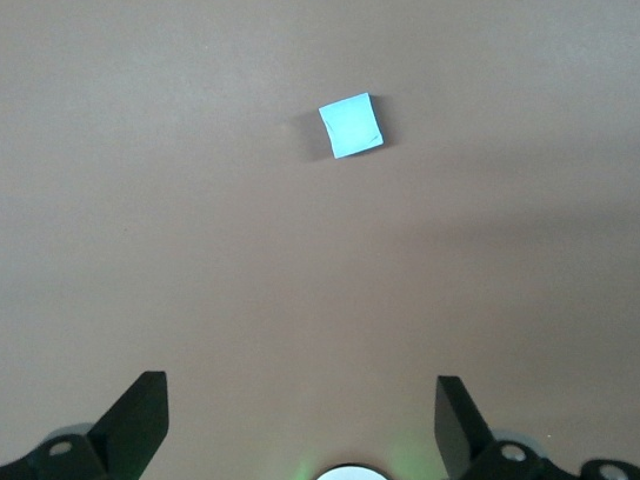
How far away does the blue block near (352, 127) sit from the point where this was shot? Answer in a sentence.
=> From where the picture was taken, the blue block near (352, 127) is about 57.0 cm away.
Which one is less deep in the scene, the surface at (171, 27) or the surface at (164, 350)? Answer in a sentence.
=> Of the surface at (171, 27) and the surface at (164, 350), the shallower in depth is the surface at (171, 27).
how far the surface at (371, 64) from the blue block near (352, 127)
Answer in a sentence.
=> A string stretched from the surface at (371, 64) to the blue block near (352, 127) would measure 8.2 cm.
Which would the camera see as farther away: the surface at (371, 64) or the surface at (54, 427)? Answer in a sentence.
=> Measured from the camera, the farther of the surface at (371, 64) and the surface at (54, 427) is the surface at (54, 427).
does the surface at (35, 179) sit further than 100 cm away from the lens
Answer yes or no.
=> No.
